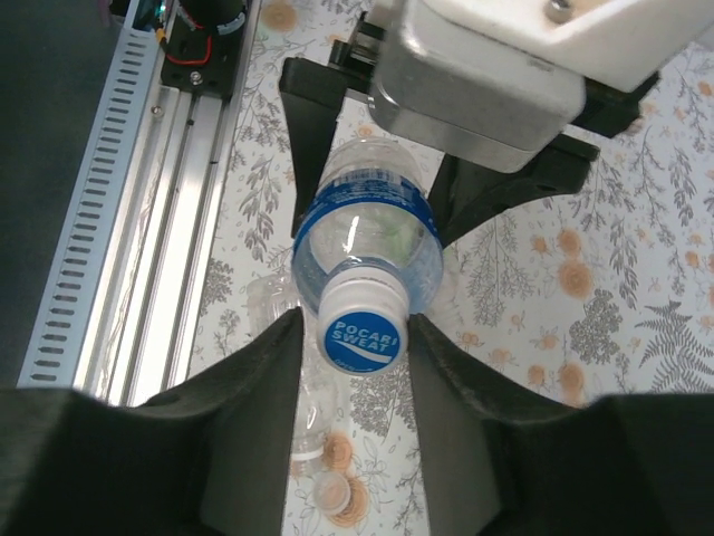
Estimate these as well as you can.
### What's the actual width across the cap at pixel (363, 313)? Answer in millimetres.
28 millimetres

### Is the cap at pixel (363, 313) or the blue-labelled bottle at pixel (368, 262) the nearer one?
the cap

